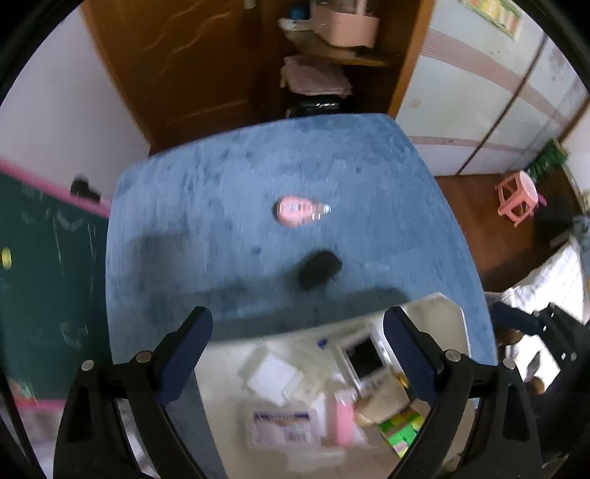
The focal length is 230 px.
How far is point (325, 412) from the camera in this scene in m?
0.248

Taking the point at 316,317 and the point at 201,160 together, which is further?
the point at 201,160

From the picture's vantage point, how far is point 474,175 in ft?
4.056

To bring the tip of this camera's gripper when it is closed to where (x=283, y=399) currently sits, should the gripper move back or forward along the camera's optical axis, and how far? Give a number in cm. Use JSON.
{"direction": "forward", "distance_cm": 10.1}

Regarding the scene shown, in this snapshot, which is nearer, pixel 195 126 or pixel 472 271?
pixel 472 271

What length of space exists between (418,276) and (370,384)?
0.177 m

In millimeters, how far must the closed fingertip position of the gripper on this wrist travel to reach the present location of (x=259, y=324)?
182

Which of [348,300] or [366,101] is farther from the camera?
[366,101]

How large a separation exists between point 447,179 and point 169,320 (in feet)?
5.199

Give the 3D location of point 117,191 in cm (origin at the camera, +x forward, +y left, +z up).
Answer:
(37.3, 39.1, 12.2)

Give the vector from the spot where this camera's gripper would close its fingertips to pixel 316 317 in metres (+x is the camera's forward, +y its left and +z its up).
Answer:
(0.165, -0.029, -0.061)

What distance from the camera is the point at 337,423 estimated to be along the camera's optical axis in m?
0.225

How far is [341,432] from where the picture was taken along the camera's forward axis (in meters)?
0.221

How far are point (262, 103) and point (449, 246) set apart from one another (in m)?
1.302

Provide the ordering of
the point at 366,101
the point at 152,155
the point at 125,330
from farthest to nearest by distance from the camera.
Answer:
the point at 152,155
the point at 366,101
the point at 125,330

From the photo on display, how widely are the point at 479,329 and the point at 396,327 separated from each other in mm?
341

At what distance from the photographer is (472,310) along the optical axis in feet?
0.949

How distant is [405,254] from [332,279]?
125mm

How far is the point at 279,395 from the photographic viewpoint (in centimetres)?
23.2

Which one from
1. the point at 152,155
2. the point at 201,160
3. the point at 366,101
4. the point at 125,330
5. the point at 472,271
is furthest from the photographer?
the point at 152,155

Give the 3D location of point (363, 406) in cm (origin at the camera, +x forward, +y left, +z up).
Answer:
(22.6, -8.5, -20.2)

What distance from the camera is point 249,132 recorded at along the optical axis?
41.5 centimetres

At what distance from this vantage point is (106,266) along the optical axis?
0.316 meters

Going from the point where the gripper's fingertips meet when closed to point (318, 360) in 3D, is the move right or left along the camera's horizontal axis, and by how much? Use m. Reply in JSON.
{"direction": "right", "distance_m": 0.030}

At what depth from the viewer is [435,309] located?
0.261m

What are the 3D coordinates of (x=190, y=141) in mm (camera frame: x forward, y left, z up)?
(1292, 708, 708)

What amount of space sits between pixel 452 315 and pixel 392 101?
0.722 meters
